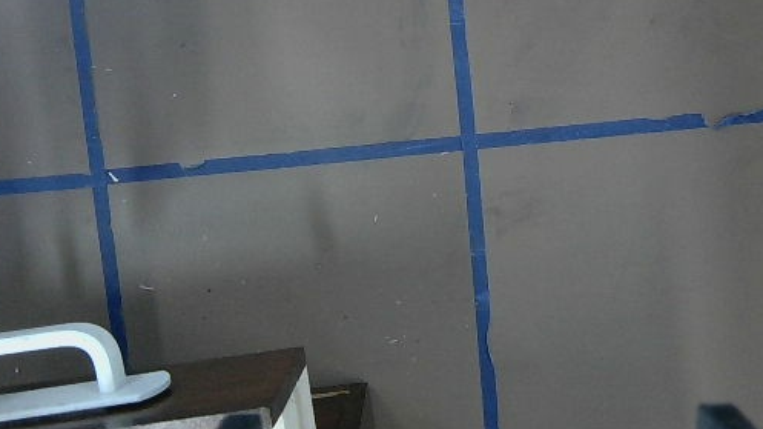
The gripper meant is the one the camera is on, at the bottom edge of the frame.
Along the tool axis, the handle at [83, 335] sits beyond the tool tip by 19 centimeters.
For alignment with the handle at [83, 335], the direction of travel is left.
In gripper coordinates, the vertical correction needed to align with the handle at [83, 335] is 5 centimeters down.
